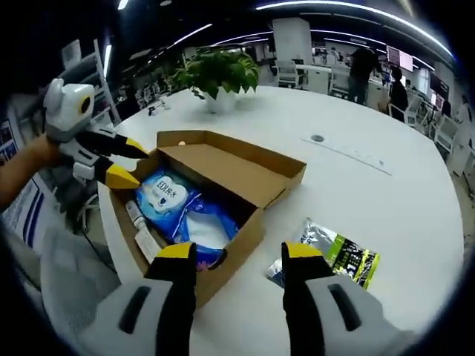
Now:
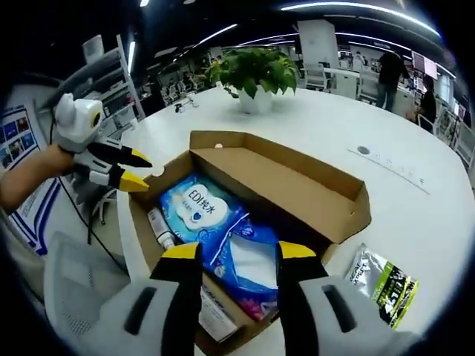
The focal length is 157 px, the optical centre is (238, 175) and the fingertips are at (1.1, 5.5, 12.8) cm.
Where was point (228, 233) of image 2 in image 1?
[184, 210]
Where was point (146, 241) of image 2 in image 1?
[126, 227]
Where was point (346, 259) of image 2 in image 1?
[290, 231]
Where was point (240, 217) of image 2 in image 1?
[194, 196]
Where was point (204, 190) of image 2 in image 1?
[169, 181]
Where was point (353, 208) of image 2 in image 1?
[287, 182]
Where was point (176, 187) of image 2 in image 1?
[147, 180]
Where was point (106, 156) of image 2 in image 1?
[95, 147]
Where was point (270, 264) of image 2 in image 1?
[216, 232]
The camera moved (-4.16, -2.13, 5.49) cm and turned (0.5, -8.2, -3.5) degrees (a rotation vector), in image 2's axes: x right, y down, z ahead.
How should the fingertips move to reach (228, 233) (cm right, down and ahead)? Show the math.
Same point in image 1: (184, 210)
Lens distortion: small
With the camera's turn undone = (184, 210) rotated by (-0.5, 8.2, 3.5) degrees = (206, 207)
Parallax in y = 207 - 233 = -26 px
Pixels from centre = 207 - 175 = 32 px
Depth = (focal length * move down - pixels from centre * move ahead) / parallax = (157 * (-2.13) - 32 * 5.49) / (-26) = (-334.41 - 175.68) / (-26) = -510.09 / (-26) = 19.6 cm
Right of the camera ≈ -1.3 cm
Down from the camera ≈ 7.6 cm
From the fingertips = (right, down, depth) - fingertips = (-1.3, 7.6, 19.6) - (1.1, 5.5, 12.8) = (-2.4, 2.1, 6.8) cm
Is that point where the fingertips would close? no
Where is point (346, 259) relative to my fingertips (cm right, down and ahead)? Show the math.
Same point in image 1: (290, 231)
Lens distortion: too large to triangulate
Depth by eye ≈ 16.1 cm
Right of the camera ≈ 15.8 cm
Down from the camera ≈ 12.3 cm
From the fingertips = (right, down, depth) - fingertips = (15.8, 12.3, 16.1) - (1.1, 5.5, 12.8) = (14.7, 6.8, 3.3) cm
Is that point where the fingertips would close? no
